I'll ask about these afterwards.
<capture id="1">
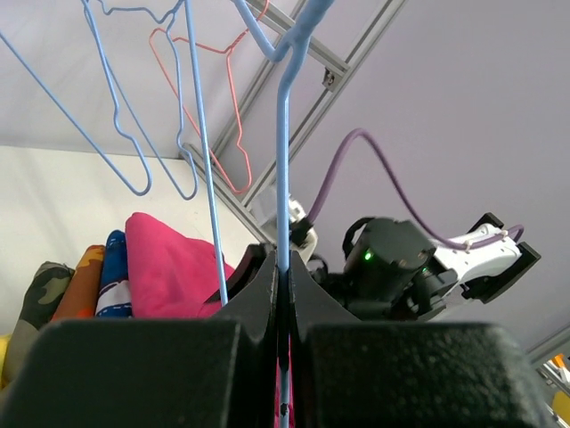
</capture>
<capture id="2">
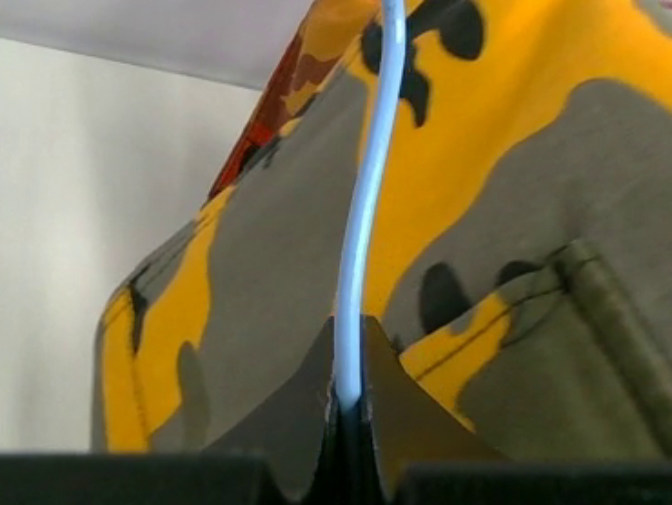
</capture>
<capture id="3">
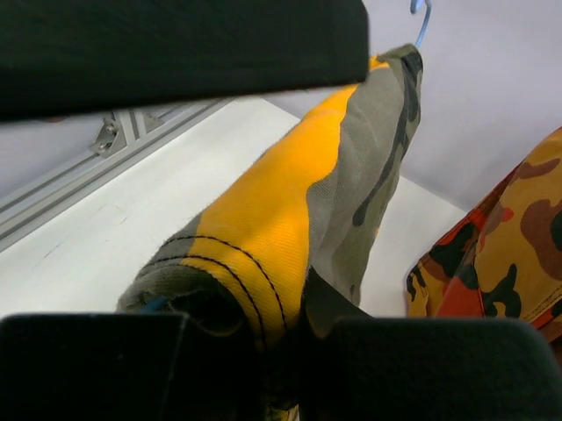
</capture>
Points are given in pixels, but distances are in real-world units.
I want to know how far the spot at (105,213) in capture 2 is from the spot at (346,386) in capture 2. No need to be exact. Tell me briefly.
Best guess: 0.51 meters.
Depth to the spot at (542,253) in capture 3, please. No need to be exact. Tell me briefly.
Estimated at 0.24 meters.
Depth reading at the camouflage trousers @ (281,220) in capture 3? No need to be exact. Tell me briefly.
0.09 meters, roughly.
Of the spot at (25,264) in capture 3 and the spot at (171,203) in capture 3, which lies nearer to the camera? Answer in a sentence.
That would be the spot at (25,264) in capture 3.
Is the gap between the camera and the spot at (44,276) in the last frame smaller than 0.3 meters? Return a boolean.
False
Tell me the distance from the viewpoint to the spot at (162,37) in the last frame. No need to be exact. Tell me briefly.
Approximately 0.04 meters.
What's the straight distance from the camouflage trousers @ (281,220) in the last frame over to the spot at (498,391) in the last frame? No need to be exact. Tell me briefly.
roughly 0.07 meters
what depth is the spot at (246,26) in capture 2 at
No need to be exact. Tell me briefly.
Close to 0.68 meters.
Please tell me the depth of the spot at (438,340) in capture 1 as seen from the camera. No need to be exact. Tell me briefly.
Roughly 0.03 meters from the viewpoint.
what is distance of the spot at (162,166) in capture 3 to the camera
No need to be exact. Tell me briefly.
0.55 meters from the camera.
